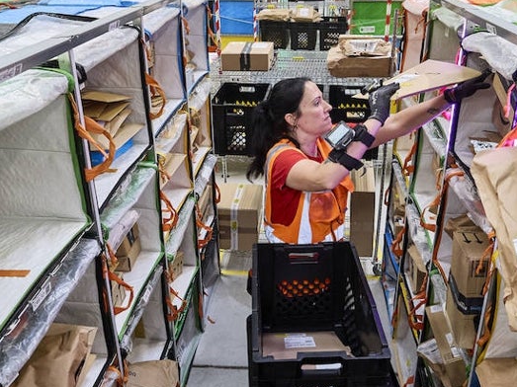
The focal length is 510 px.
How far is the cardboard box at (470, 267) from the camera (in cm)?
191.6
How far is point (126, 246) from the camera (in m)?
2.523
